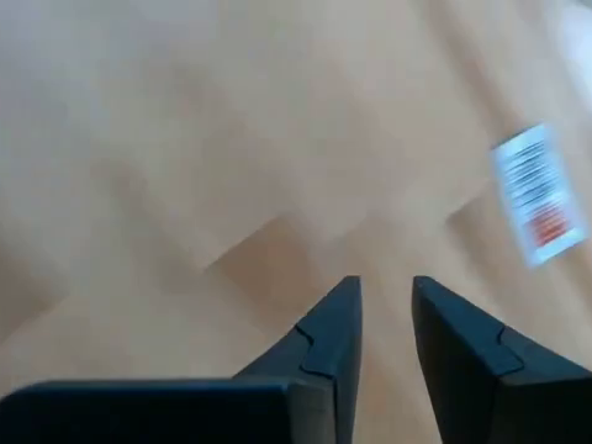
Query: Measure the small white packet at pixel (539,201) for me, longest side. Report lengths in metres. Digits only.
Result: 0.063
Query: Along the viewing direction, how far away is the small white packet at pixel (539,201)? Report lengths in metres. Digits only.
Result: 0.196
